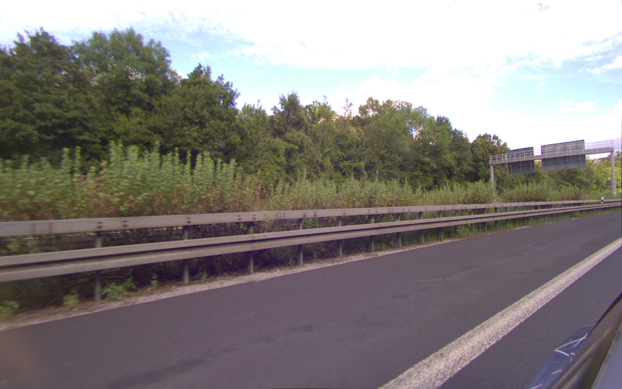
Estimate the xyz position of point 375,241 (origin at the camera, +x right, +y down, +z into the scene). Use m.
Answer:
(2.06, 1.45, 9.58)

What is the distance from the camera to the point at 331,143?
3930 centimetres

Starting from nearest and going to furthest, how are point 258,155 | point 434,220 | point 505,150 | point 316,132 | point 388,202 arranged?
1. point 388,202
2. point 434,220
3. point 258,155
4. point 316,132
5. point 505,150

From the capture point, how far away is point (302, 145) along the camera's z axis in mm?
35713

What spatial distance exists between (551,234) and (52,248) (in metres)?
14.5

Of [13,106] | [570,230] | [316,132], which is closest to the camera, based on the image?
[570,230]

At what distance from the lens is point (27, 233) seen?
170 inches

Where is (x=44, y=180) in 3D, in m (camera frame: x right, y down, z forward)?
(-4.23, -0.16, 5.17)

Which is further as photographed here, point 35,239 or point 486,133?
point 486,133

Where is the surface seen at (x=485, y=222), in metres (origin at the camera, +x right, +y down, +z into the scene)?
(8.24, 1.40, 14.83)

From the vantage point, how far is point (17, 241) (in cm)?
422

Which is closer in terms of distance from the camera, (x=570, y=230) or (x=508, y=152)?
(x=570, y=230)

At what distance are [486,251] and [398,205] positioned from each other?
3193 millimetres

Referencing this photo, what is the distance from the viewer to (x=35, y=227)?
434cm

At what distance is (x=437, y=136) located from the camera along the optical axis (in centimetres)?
4564

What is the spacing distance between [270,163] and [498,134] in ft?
179

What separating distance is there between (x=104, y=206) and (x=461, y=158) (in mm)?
56145

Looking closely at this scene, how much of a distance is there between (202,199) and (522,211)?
16116mm

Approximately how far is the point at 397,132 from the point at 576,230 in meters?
30.3

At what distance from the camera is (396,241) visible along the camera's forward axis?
10123mm

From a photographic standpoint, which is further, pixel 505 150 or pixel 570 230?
pixel 505 150

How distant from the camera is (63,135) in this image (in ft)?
72.2

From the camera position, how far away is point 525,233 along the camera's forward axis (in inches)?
474
